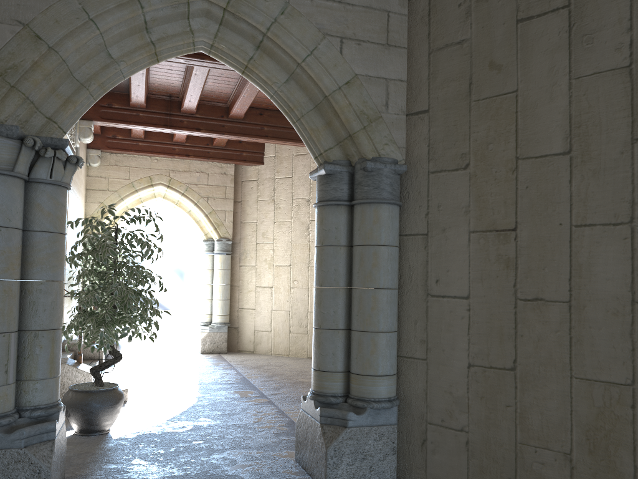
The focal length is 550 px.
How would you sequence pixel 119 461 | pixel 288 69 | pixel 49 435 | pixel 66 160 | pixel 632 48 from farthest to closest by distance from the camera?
pixel 119 461
pixel 288 69
pixel 66 160
pixel 49 435
pixel 632 48

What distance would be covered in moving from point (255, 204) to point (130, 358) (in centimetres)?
294

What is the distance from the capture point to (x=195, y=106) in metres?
6.55

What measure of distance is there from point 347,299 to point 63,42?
1.87m

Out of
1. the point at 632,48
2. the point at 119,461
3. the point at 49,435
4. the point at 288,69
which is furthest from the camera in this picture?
the point at 119,461

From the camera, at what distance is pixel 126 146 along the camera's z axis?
26.2ft

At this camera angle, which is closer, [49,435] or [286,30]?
[49,435]

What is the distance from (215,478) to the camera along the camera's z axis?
3.02 metres

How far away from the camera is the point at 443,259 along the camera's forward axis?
294 cm

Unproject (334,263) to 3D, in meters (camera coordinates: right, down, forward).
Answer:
(0.08, -0.01, 3.06)

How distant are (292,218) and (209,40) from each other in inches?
216

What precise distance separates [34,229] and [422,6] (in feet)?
7.75

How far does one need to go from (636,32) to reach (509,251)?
1.07m

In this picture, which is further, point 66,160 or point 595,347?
point 66,160

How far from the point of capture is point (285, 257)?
8.38 meters

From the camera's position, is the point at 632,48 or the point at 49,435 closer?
the point at 632,48

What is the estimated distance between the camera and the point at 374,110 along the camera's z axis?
9.86ft

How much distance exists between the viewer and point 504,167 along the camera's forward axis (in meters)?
2.73

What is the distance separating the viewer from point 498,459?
2685 mm

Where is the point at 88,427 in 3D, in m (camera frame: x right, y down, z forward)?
(-1.56, 1.10, 3.75)

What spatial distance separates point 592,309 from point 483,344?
21.6 inches

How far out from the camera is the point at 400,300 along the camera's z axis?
10.2 feet

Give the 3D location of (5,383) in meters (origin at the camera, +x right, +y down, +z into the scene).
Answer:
(-1.38, 0.52, 2.43)
